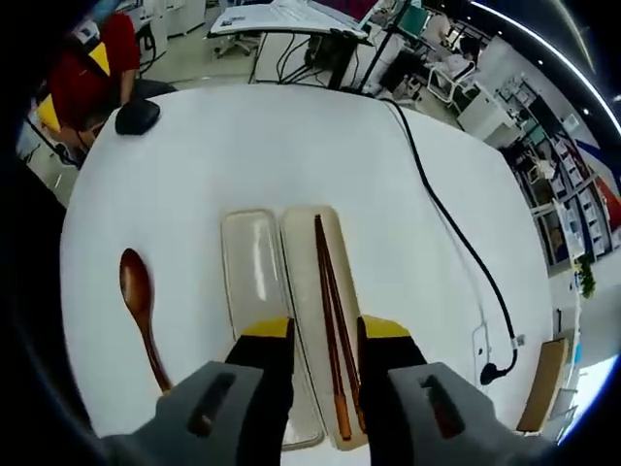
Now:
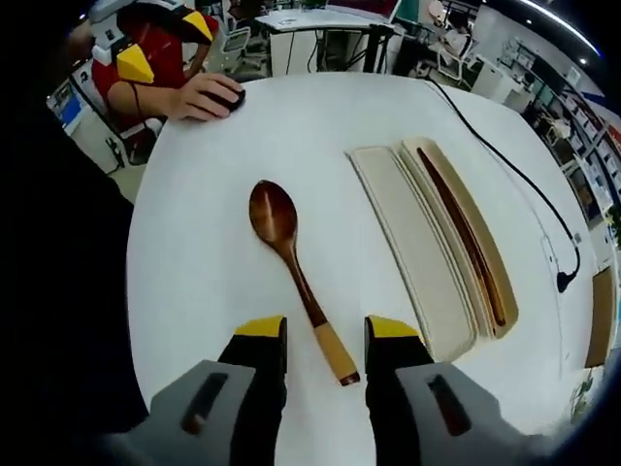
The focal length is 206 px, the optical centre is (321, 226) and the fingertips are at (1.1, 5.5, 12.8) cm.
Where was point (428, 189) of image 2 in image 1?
[297, 273]
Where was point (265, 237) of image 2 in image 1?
[128, 305]
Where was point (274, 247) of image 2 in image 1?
[134, 316]
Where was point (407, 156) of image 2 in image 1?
[285, 229]
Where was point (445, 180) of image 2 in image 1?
[333, 260]
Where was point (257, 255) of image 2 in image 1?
[125, 319]
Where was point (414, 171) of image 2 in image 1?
[287, 248]
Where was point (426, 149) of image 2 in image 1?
[325, 217]
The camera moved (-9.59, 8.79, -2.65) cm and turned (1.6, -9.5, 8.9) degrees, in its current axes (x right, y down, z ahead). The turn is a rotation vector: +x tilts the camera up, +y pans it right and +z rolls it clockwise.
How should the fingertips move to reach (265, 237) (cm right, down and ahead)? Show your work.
In image 1: (128, 305)
Lens distortion: too large to triangulate
Depth by eye ≈ 16.5 cm
Right of the camera = (x - centre x) * depth / focal length = (265 - 321) * 16.5 / 206 = -4.5 cm
Down from the camera = (y - centre y) * depth / focal length = (237 - 226) * 16.5 / 206 = 0.9 cm
Offset = (right, down, depth) - fingertips = (-4.5, 0.9, 16.5) - (1.1, 5.5, 12.8) = (-5.6, -4.6, 3.7) cm
Between the fingers? no
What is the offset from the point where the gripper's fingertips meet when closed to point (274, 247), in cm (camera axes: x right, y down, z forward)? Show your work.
In image 1: (134, 316)
Lens distortion: too large to triangulate
Depth by eye ≈ 16.4 cm
Right of the camera ≈ -3.9 cm
Down from the camera ≈ 1.7 cm
Offset = (right, down, depth) - fingertips = (-3.9, 1.7, 16.4) - (1.1, 5.5, 12.8) = (-5.0, -3.8, 3.6) cm
Between the fingers? no
